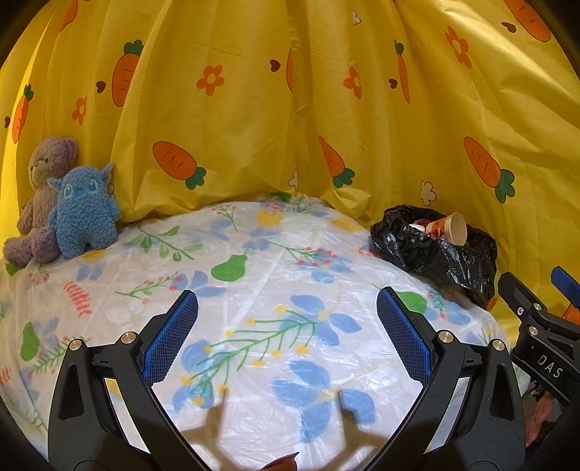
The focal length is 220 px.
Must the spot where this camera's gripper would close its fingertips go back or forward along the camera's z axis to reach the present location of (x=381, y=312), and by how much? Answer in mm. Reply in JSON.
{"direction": "back", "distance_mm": 25}

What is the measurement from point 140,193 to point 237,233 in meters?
0.255

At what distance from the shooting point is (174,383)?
16.0 cm

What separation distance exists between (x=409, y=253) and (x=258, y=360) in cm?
32.1

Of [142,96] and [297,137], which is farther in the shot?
[297,137]

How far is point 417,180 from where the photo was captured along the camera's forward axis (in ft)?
1.655

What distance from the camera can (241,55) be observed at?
0.380 meters

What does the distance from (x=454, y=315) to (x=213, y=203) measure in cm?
60.7

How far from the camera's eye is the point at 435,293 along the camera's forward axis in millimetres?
300

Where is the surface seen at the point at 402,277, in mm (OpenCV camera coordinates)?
(203, 82, 345)

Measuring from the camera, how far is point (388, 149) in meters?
0.537

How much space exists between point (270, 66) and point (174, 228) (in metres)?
0.429

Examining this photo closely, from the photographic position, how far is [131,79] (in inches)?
13.26

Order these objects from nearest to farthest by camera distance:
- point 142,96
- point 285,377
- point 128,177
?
point 285,377, point 142,96, point 128,177

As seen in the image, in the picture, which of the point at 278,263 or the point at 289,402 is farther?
the point at 278,263

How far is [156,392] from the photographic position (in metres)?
0.145

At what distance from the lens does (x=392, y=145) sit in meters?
0.532

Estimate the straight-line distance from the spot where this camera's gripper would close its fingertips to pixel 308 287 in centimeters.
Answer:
20.4

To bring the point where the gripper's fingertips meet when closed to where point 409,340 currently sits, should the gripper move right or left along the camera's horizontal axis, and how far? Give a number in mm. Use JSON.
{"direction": "right", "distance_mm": 50}

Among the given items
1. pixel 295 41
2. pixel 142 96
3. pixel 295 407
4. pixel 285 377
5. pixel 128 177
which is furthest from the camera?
pixel 295 41

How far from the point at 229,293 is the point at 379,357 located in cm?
21.8

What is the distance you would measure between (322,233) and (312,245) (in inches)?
1.71

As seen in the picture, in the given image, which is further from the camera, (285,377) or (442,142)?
(442,142)

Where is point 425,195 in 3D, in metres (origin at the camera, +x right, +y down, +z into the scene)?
(0.363, -0.093, 0.494)

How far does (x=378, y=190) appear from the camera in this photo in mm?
576

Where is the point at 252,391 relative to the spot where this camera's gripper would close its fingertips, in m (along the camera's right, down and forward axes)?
(-0.033, 0.119, 0.038)

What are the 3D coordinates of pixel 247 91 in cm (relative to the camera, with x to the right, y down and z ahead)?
(-9.0, -31.8, 42.7)
